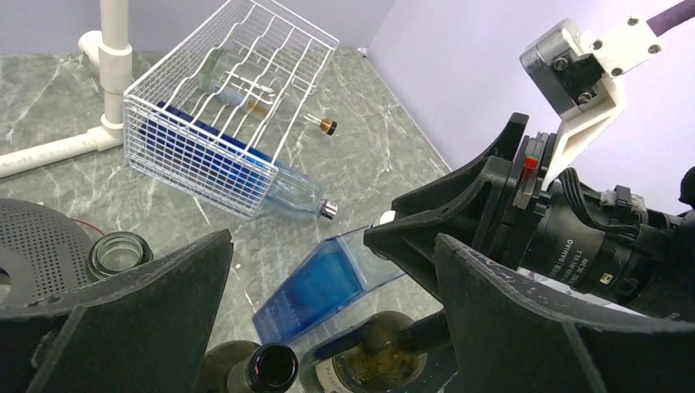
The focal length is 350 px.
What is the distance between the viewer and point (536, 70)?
0.165 metres

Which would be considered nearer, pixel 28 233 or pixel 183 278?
pixel 183 278

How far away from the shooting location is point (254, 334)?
0.480m

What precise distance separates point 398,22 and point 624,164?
2.056ft

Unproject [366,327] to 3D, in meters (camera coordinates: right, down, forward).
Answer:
(0.020, 0.130, 0.356)

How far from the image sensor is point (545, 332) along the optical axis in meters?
0.069

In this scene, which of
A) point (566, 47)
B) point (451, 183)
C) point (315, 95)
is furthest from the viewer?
point (315, 95)

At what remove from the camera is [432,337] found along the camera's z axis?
29.4 cm

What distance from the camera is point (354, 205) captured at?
26.99 inches

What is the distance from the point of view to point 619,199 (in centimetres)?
18.5

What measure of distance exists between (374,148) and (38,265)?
0.612 metres

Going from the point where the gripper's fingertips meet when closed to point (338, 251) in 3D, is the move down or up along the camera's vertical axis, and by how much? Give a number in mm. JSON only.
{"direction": "down", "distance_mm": 27}

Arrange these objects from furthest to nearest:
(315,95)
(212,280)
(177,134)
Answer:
1. (315,95)
2. (177,134)
3. (212,280)

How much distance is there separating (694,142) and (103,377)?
0.827 metres

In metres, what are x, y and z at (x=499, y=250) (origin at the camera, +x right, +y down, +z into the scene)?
(0.084, 0.029, 0.193)

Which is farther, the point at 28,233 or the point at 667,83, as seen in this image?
the point at 667,83

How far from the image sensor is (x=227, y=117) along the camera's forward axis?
65.2cm

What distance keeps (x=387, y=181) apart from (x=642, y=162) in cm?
47.4

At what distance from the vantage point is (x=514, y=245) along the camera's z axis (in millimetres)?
190

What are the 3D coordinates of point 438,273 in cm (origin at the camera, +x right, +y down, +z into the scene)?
(3.7, 3.0, 14.2)

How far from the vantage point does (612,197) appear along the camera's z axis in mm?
190

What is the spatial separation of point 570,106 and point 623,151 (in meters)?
0.651

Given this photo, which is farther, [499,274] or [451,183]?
[451,183]

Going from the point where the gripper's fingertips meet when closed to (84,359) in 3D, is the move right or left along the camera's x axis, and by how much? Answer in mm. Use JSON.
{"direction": "left", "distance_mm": 42}

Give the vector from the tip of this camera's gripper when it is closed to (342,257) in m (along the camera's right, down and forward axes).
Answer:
(0.003, 0.031, 0.146)

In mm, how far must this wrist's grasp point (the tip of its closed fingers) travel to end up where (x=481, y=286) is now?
67

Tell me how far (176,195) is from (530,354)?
54.8cm
